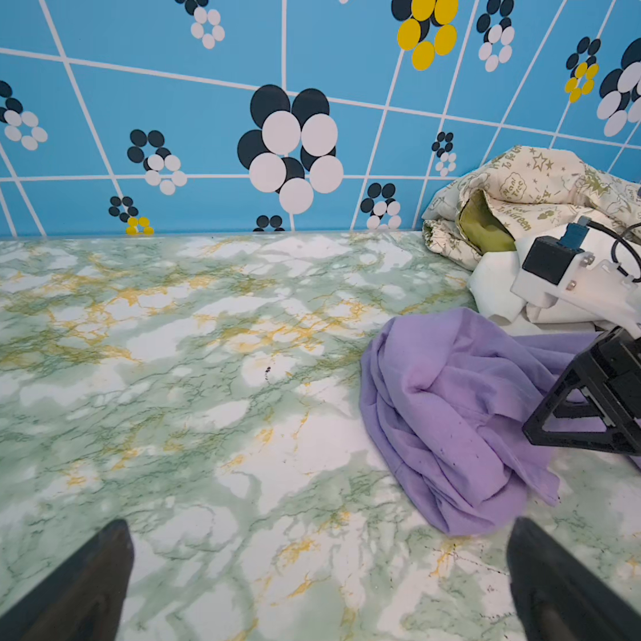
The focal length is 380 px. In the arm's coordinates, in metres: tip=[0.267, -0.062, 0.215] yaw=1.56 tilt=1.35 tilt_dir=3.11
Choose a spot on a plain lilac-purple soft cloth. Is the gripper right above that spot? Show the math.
Plain lilac-purple soft cloth: pixel (455, 381)
Spot straight below the gripper: below the picture
Offset right in the picture ≈ 0.144 m
Offset up in the picture ≈ 0.188 m
Picture right, in the arm's axes = (cos(yaw), sin(yaw)) = (cos(1.56), sin(1.56)) = (0.011, 1.000)
Picture up, in the arm's axes = (-sin(yaw), cos(yaw)) = (-1.000, 0.011)
Move = offset right · picture right + offset up · picture up = 0.144 · (0.011, 1.000) + 0.188 · (-1.000, 0.011) = (-0.186, 0.146) m
New position = tip + move = (0.267, -0.062) + (-0.186, 0.146) = (0.081, 0.084) m
Length of the move = √((-0.186)² + 0.146²) = 0.236 m
Lined up (within 0.02 m)? 0.236 ≥ 0.02, so no
